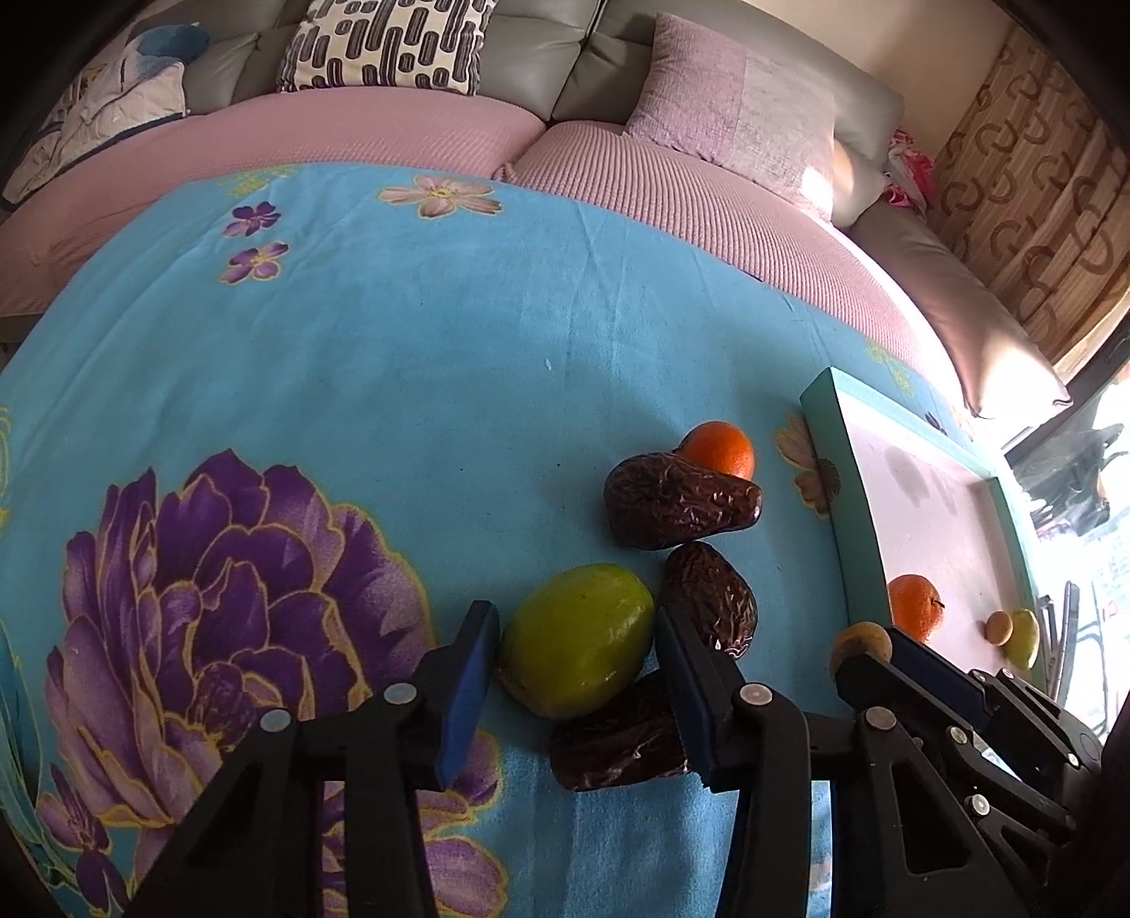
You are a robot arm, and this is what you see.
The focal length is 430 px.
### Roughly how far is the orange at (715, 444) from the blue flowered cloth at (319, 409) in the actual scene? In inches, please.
Approx. 6.1 inches

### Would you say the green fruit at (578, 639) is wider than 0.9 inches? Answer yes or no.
Yes

